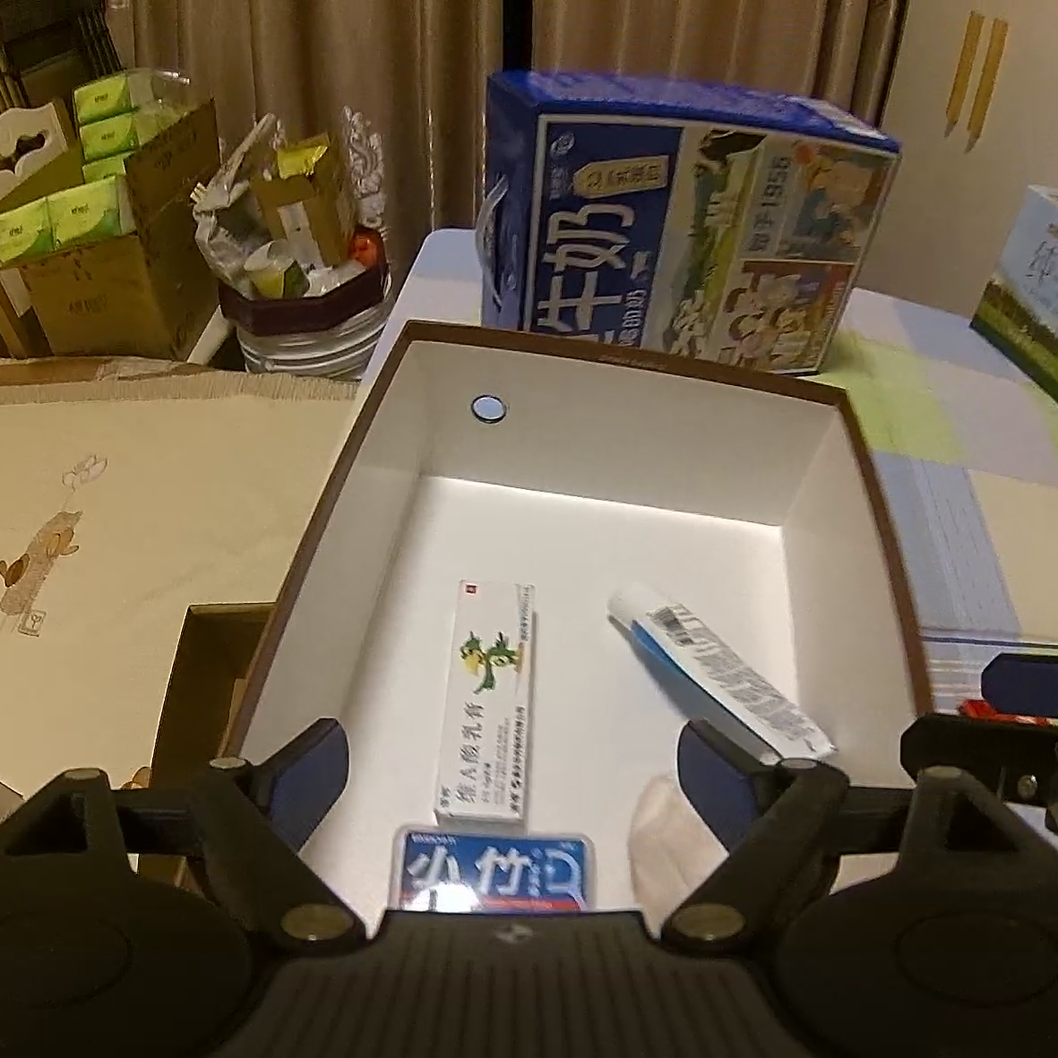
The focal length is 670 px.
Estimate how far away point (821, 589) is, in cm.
33.8
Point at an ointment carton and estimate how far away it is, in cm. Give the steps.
Position in the image: (486, 698)
Edges: (446, 700), (530, 705)
Size in the image = sqrt((530 - 446)**2 + (705 - 700)**2) = 84 px
Physical size ~ 3.9 cm
Distance from the camera = focal length * physical size / size in the image = 670 * 3.9 / 84 = 31.1 cm
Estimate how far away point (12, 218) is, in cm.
67.9
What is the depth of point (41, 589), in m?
0.677
